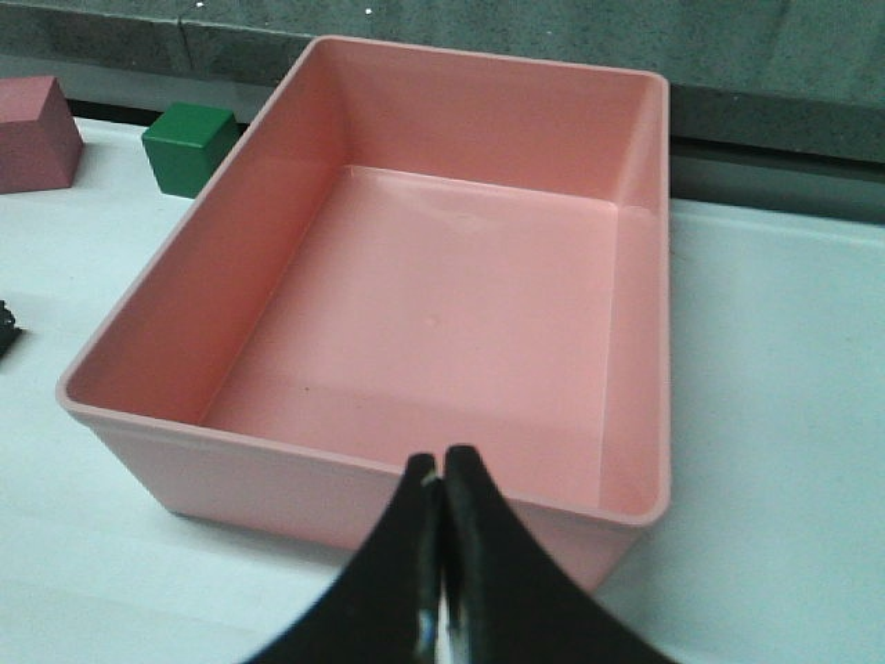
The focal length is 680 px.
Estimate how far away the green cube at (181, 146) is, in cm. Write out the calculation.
Actual span ≈ 6.6 cm
Edge pixels: (157, 180), (211, 108)
Span in pixels = √((211 - 157)² + (180 - 108)²) = 90 px
Depth = focal length · actual span / span in pixels = 680 · 6.6 / 90 = 49.9 cm
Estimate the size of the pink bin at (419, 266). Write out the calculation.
Actual span ≈ 23.7 cm
Edge pixels: (142, 276), (666, 336)
Span in pixels = √((666 - 142)² + (336 - 276)²) = 527 px
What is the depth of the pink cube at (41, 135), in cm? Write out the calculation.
Actual span ≈ 8.1 cm
Edge pixels: (41, 76), (41, 188)
Span in pixels = 188 - 76 = 112 px
Depth = focal length · actual span / span in pixels = 680 · 8.1 / 112 = 49.2 cm
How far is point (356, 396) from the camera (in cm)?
38.9
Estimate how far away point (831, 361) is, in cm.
41.8
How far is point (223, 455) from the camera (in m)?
0.27
